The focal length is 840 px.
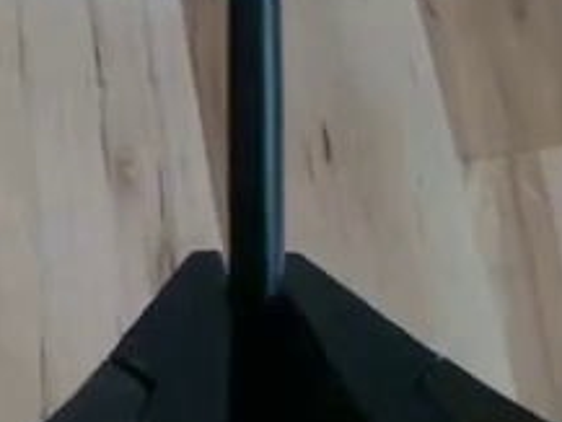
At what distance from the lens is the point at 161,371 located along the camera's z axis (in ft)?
0.238

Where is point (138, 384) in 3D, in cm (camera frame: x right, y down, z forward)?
(-1.2, 1.4, 7.0)

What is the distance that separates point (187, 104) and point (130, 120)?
0.43 inches

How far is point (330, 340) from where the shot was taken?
0.266ft

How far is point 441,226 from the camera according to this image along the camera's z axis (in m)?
0.151

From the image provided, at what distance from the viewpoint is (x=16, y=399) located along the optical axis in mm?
140

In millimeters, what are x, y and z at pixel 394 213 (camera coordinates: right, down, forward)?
(19, 0, 152)

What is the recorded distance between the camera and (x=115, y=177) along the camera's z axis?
14.9 centimetres

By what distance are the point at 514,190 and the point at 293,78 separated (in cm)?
4.3

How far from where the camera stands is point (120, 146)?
0.150m

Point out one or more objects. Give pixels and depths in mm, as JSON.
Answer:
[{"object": "black handle", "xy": [255, 234], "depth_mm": 99}]

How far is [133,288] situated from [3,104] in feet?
0.138

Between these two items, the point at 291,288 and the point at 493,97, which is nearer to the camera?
the point at 291,288

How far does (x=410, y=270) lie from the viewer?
150mm

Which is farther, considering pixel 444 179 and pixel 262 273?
pixel 444 179

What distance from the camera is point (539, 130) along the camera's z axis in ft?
0.513

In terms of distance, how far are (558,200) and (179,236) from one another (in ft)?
0.218

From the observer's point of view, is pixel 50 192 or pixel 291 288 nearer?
pixel 291 288
